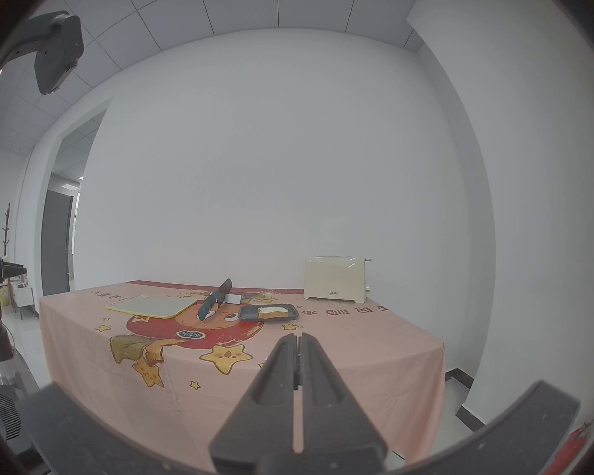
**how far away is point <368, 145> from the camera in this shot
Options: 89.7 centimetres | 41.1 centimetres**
89.7 centimetres

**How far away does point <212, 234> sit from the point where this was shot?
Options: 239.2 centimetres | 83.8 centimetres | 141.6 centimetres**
83.8 centimetres

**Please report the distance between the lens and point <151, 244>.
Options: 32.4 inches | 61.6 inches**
32.4 inches

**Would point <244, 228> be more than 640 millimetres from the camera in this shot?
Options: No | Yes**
Yes

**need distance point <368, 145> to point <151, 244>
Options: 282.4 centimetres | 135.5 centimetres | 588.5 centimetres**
135.5 centimetres

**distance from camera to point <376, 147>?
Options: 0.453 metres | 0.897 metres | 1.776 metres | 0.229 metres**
0.897 metres

